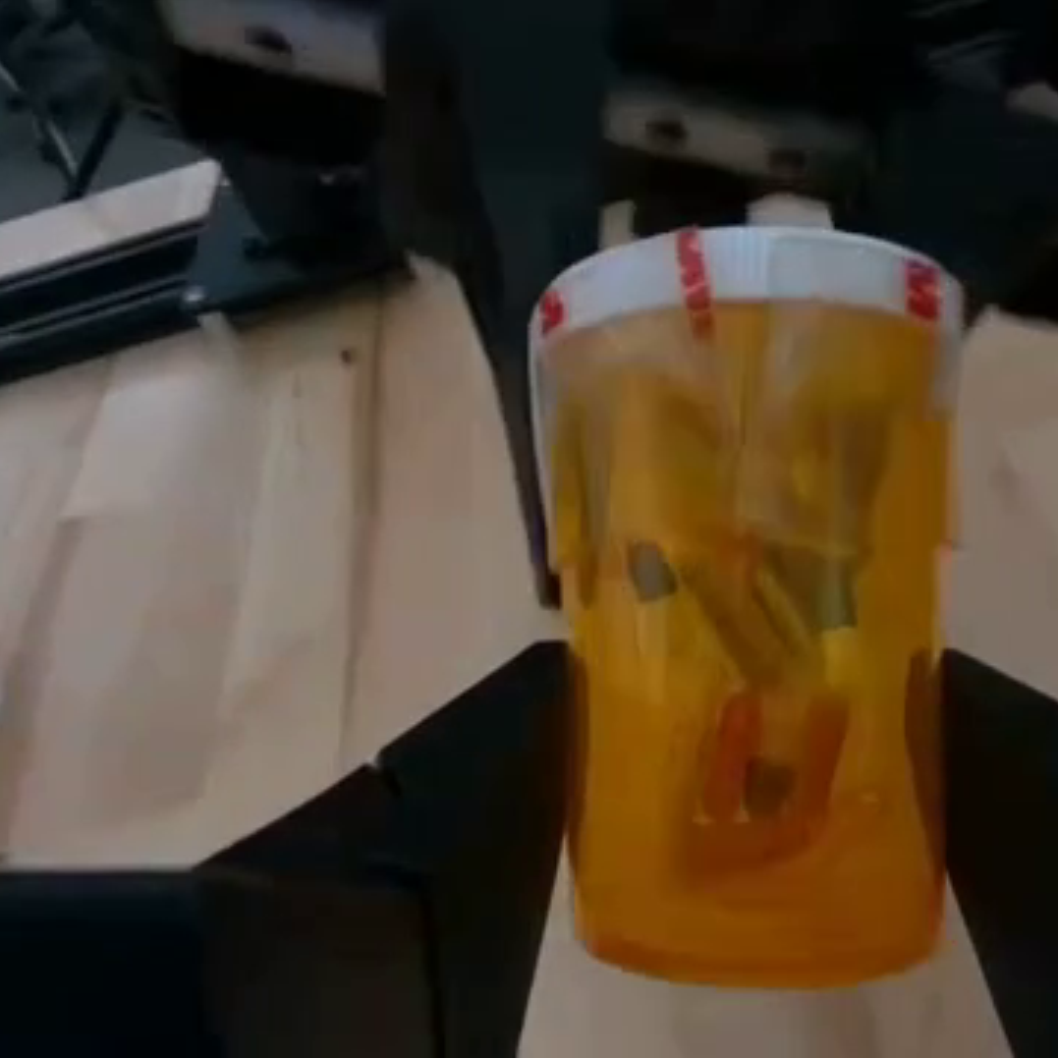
the bottle near (752, 646) overall length:
7 centimeters
width of the bottle near (752, 646):
4 centimeters
range to the bottle near (752, 646):
9 centimeters
